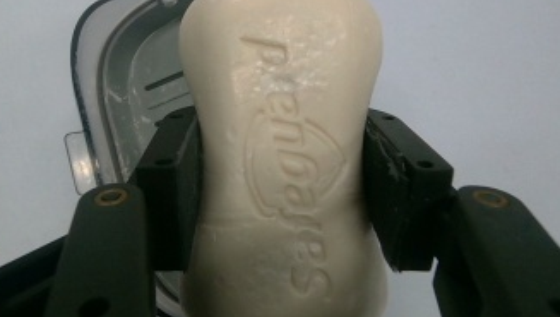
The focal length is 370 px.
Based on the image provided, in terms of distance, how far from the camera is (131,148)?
0.141 m

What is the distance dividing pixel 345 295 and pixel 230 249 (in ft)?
0.083

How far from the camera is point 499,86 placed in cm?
19.3

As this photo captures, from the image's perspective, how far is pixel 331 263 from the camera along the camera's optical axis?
78 millimetres

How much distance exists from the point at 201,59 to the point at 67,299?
0.050 meters

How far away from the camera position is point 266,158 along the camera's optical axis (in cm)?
7.5

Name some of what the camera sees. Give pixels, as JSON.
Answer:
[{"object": "clear soap dish", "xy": [117, 83]}]

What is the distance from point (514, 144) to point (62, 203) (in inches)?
8.55

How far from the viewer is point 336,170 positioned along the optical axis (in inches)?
3.09

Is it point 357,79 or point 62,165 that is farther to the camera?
point 62,165

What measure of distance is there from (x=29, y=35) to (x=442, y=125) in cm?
20.7

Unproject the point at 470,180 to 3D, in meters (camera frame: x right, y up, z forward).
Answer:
(0.091, -0.011, 0.185)

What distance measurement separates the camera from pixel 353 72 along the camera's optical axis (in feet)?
0.254

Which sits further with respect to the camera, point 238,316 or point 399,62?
point 399,62

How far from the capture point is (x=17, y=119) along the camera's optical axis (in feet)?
0.541

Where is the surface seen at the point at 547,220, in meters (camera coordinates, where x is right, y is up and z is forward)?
(0.127, -0.029, 0.186)

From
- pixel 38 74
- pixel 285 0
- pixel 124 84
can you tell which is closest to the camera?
pixel 285 0

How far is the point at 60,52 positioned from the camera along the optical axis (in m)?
0.172
